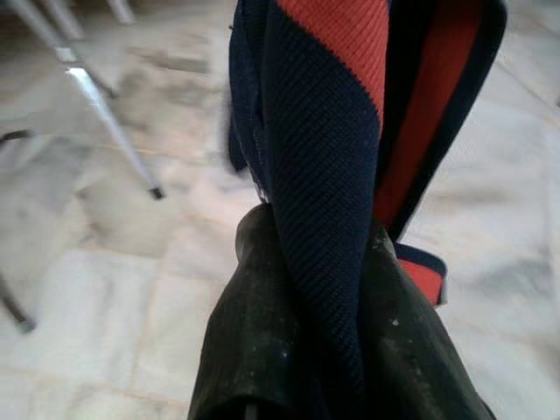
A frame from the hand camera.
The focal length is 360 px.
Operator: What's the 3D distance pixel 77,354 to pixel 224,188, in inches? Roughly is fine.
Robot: 20 in
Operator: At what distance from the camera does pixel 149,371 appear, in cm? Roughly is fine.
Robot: 74 cm
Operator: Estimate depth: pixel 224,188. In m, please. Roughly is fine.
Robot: 0.93 m
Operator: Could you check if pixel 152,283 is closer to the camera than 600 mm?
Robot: no
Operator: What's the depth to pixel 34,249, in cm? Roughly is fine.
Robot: 88 cm
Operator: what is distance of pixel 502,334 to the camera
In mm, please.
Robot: 730 mm
